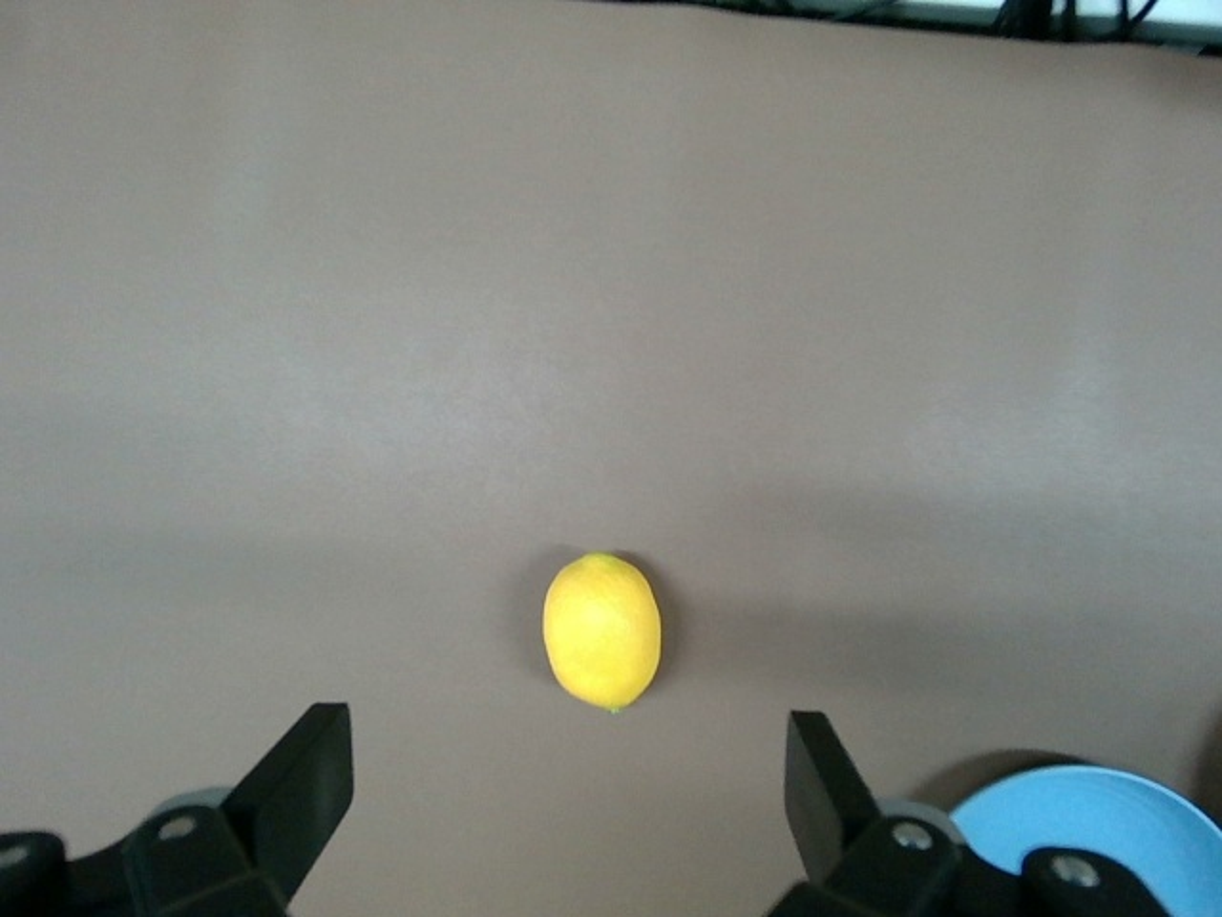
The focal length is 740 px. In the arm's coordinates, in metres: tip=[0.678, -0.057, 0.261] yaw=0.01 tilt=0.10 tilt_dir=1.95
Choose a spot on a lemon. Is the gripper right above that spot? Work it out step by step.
Lemon: pixel (600, 610)
Going straight down, the gripper lands at: (614, 592)
Gap right in the image ≈ -0.007 m
Gap up in the image ≈ -0.008 m
Image right, in the arm's axes = (cos(yaw), sin(yaw)) = (cos(0.01), sin(0.01)) = (1.000, 0.010)
Image up, in the arm's axes = (-sin(yaw), cos(yaw)) = (-0.010, 1.000)
Move = gap right × image right + gap up × image up = -0.007 × (1.000, 0.010) + (-0.008) × (-0.010, 1.000) = (-0.007, -0.008) m
New position = tip + move = (0.678, -0.057) + (-0.007, -0.008) = (0.671, -0.065) m
Length of the move = √((-0.007)² + (-0.008)²) = 0.011 m
Lined up (within 0.02 m)? 0.011 < 0.02, so yes
